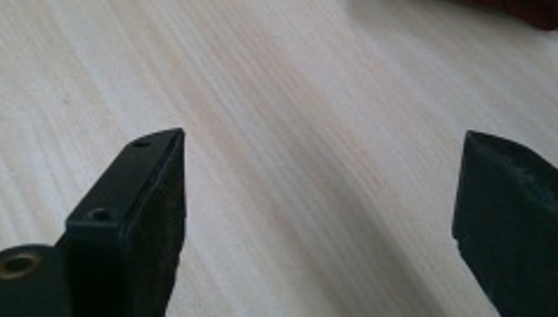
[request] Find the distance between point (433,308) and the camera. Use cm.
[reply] Its depth is about 14.2cm.
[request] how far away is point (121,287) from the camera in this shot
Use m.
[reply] I'd estimate 0.071m.
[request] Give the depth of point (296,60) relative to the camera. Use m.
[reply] 0.165m.
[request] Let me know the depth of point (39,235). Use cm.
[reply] 16.4cm, roughly.
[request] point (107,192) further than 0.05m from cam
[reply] yes
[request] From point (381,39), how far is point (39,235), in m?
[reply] It comes to 0.126m.
